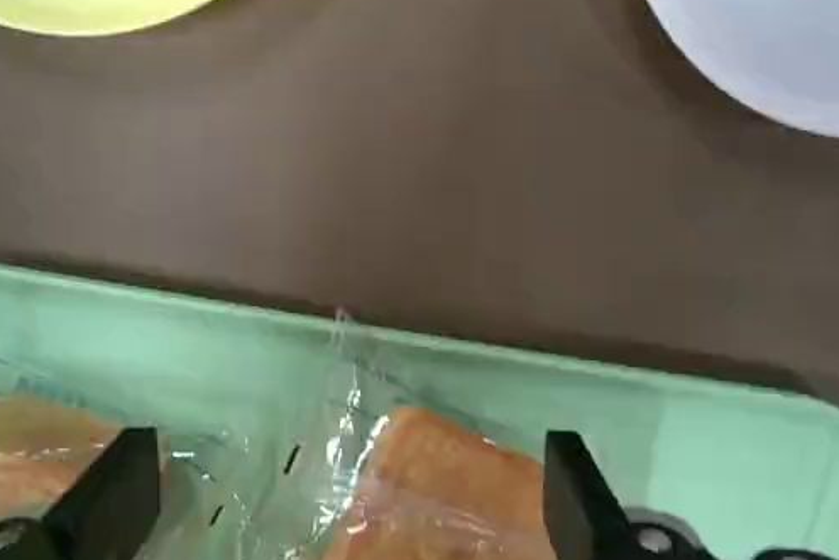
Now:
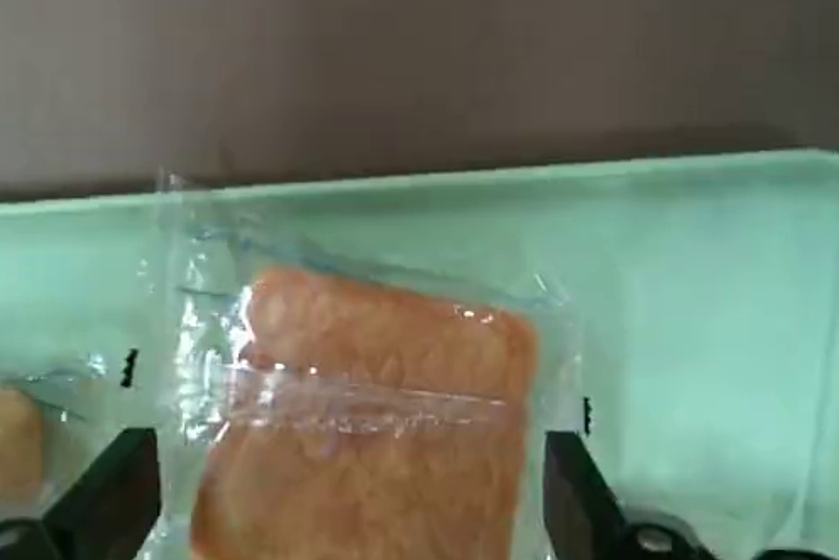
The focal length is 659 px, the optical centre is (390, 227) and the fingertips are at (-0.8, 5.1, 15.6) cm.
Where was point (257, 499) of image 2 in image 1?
out of view
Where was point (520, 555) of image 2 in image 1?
out of view
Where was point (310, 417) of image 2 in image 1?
[427, 531]
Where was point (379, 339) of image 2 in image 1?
[485, 482]
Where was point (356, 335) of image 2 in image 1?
[469, 475]
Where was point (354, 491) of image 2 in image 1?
out of view
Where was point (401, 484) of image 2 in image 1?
out of view
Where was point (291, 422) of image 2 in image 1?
[413, 532]
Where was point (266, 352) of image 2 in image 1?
[403, 474]
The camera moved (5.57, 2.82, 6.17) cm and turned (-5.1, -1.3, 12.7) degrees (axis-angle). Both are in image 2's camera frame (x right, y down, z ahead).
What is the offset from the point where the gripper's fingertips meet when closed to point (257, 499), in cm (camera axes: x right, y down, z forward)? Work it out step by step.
Same point in image 1: out of view, so can't triangulate
Depth ≈ 15.2 cm
Right of the camera = (x - centre x) × depth / focal length = (257 - 390) × 15.2 / 659 = -3.1 cm
Down from the camera = (y - centre y) × depth / focal length = (499 - 227) × 15.2 / 659 = 6.3 cm
From the fingertips = (right, down, depth) - fingertips = (-3.1, 6.3, 15.2) - (-0.8, 5.1, 15.6) = (-2.3, 1.2, -0.4) cm
Between the fingers? maybe
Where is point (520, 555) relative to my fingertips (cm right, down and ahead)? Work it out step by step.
Same point in image 1: out of view, so can't triangulate
Depth ≈ 21.6 cm
Right of the camera ≈ 4.3 cm
Down from the camera ≈ 10.9 cm
From the fingertips = (right, down, depth) - fingertips = (4.3, 10.9, 21.6) - (-0.8, 5.1, 15.6) = (5.1, 5.8, 6.0) cm
Between the fingers? no
